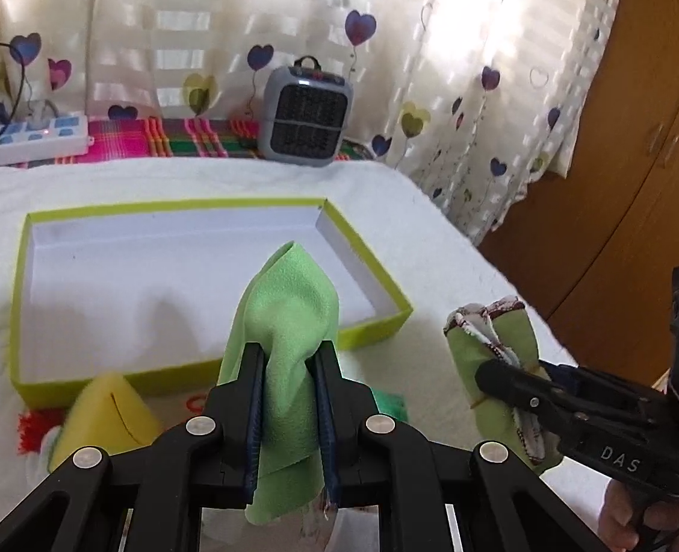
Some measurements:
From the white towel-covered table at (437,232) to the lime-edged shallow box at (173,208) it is 0.331m.
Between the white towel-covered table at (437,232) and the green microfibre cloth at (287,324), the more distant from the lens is the white towel-covered table.
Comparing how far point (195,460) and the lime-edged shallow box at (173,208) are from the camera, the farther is the lime-edged shallow box at (173,208).
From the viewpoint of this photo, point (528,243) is 1.017m away.
